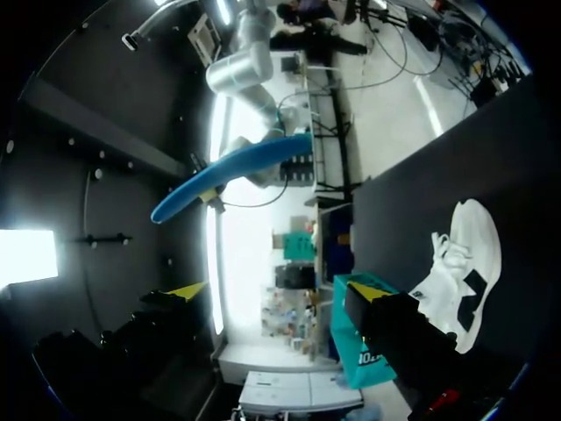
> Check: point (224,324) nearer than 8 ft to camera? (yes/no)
No
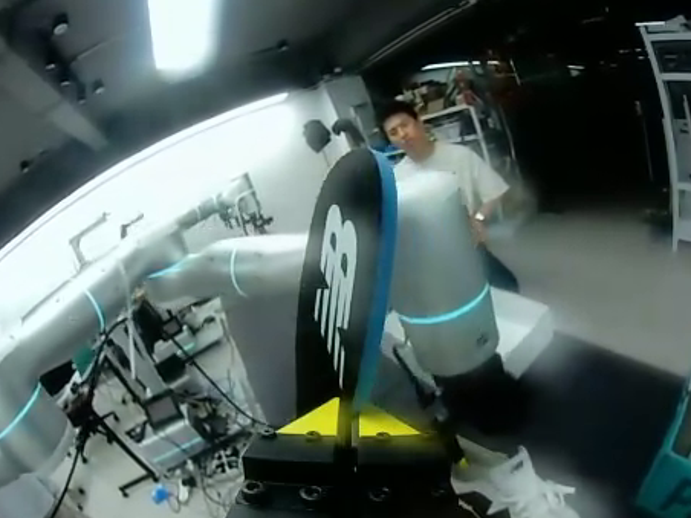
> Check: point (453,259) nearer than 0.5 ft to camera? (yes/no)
No
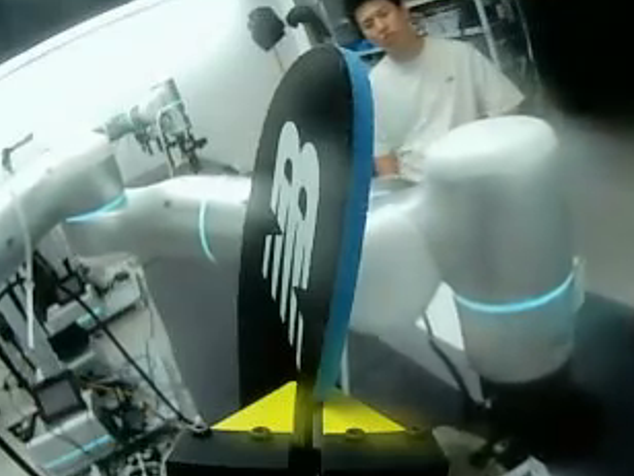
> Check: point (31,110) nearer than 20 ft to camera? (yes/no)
Yes
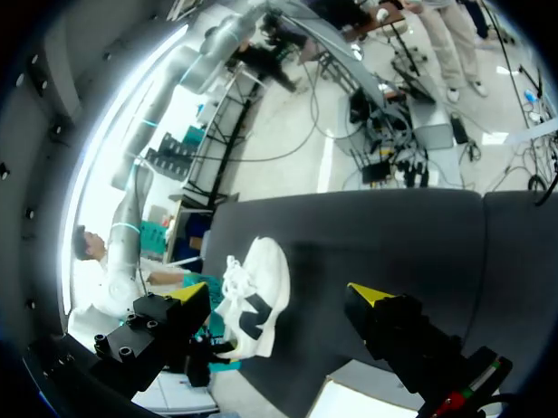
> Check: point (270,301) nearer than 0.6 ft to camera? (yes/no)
No
